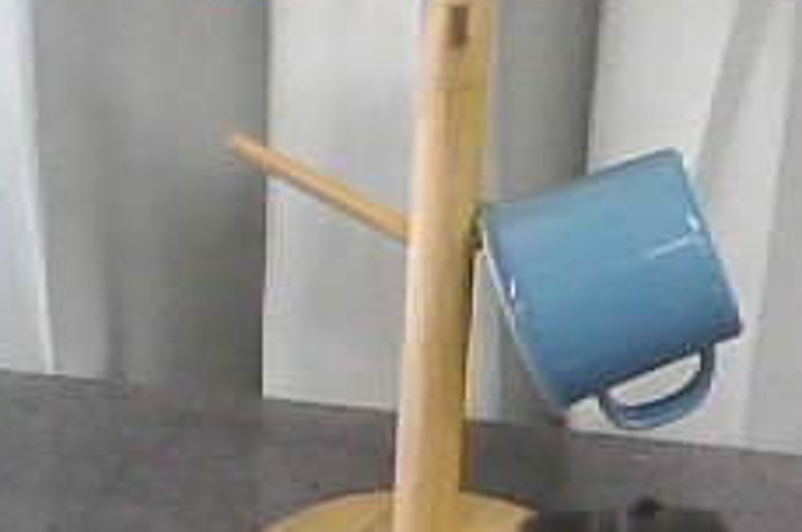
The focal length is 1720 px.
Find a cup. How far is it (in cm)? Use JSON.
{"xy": [607, 274], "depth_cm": 52.8}
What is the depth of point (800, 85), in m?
0.67
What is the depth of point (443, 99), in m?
0.53
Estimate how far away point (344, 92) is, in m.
0.69
